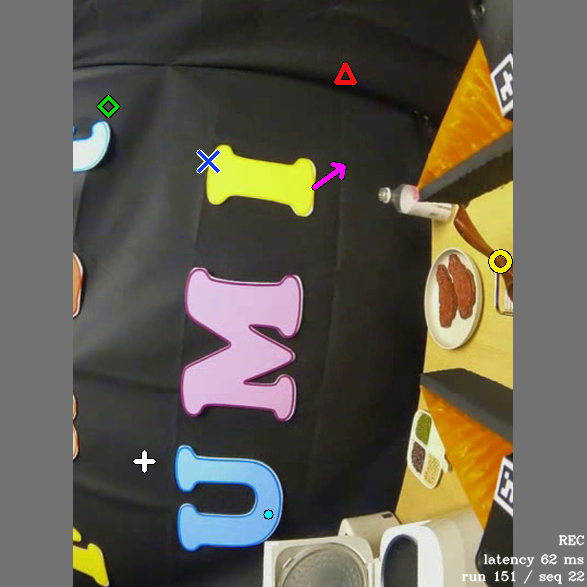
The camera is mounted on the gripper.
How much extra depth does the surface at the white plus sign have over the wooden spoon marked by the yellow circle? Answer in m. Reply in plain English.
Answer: The surface at the white plus sign sits 0.367 meters further back.
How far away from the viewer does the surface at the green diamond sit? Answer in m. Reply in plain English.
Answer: 0.823 meters, roughly.
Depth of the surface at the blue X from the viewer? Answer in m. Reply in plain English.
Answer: Approximately 0.841 meters.
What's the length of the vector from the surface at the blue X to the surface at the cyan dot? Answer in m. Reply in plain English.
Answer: Straight line: 0.946 meters.
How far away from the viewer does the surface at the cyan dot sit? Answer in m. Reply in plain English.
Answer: About 0.786 meters.
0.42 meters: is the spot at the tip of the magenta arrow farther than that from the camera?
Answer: yes
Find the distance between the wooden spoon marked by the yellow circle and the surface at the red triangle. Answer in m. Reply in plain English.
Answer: Just about 0.767 meters.
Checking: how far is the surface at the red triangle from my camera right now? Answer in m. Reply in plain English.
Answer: 0.856 meters or so.
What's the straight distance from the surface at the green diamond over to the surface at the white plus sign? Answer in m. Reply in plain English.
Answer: 1.045 meters or so.
